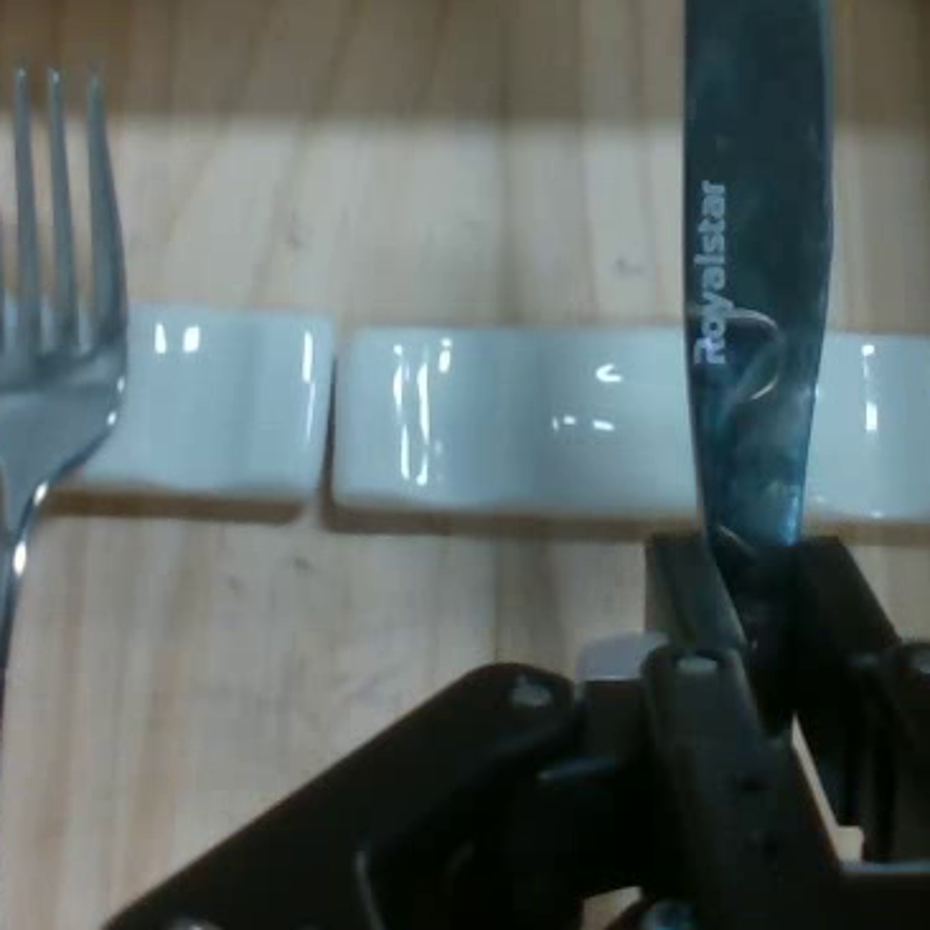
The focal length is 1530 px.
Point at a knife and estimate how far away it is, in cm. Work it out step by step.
Position in the image: (748, 191)
Opposite edges: (684, 144), (832, 144)
Size in the image = 832 - 684 = 148 px
Real size: about 1.7 cm
Depth = focal length * real size / size in the image = 1530 * 1.7 / 148 = 17.6 cm
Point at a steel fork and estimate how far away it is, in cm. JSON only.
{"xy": [24, 395], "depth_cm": 24.9}
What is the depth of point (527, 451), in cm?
25.0
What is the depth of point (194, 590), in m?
0.252
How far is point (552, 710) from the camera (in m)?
0.130
